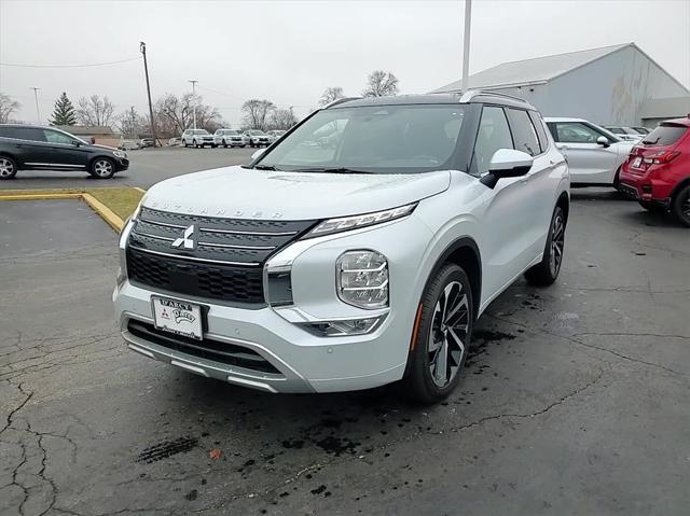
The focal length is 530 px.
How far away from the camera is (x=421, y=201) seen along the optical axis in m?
2.81

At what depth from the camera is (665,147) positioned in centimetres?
883

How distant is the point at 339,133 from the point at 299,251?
1.93 metres

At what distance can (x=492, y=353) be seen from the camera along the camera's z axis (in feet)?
12.6

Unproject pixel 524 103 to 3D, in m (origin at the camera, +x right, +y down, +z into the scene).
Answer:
(1.70, -1.46, 5.06)

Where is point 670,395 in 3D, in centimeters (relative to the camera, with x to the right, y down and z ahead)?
(197, 84, 323)

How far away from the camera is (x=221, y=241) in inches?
101

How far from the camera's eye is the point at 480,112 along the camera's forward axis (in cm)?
382

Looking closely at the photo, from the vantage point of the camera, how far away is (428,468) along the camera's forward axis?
8.39ft

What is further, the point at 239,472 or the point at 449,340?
the point at 449,340

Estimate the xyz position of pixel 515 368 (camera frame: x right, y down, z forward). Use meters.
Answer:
(1.16, 0.75, 3.61)

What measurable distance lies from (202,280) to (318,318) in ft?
2.04

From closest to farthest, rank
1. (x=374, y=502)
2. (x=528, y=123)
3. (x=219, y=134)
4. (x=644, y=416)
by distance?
(x=374, y=502) → (x=644, y=416) → (x=528, y=123) → (x=219, y=134)

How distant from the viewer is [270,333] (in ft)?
7.95

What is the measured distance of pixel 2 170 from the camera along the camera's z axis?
1532 cm

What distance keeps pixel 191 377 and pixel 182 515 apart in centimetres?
133

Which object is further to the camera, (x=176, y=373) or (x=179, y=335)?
(x=176, y=373)

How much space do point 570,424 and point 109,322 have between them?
3.61 metres

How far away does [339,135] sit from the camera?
4.09 m

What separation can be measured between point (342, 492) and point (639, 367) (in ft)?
7.81

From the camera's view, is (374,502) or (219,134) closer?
(374,502)

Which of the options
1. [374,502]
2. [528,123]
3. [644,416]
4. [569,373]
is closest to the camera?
[374,502]

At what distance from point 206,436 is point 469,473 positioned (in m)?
1.36
